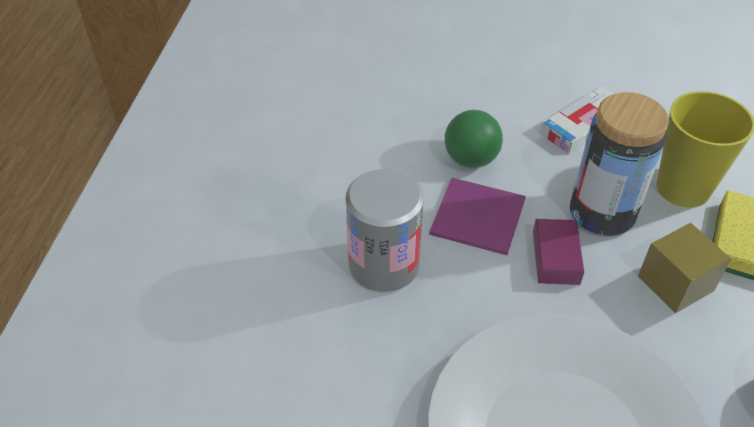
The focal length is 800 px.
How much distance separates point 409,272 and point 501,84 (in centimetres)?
35.0

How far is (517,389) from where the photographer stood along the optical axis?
2.405 ft

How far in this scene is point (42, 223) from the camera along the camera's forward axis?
2.02 m

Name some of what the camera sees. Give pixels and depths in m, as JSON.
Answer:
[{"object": "ball", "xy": [473, 139], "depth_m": 0.881}, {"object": "box", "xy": [573, 121], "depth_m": 0.953}]

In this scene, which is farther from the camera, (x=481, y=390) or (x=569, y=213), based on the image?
(x=569, y=213)

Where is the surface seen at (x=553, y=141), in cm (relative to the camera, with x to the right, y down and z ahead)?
(21.1, -8.6, 95.5)

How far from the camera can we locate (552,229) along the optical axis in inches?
32.85

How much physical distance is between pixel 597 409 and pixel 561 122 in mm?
369

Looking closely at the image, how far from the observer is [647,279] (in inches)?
31.94

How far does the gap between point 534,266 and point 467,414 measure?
0.636 feet

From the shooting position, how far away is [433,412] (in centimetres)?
69.6

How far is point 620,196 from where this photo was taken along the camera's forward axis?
0.81 metres

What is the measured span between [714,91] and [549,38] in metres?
0.23

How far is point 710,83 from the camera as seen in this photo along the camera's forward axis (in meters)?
1.03

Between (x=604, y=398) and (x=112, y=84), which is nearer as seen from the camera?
(x=604, y=398)

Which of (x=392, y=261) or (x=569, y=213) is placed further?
(x=569, y=213)

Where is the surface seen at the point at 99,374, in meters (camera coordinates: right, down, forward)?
(-0.261, 0.151, 0.749)

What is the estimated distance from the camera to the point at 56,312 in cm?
79.5
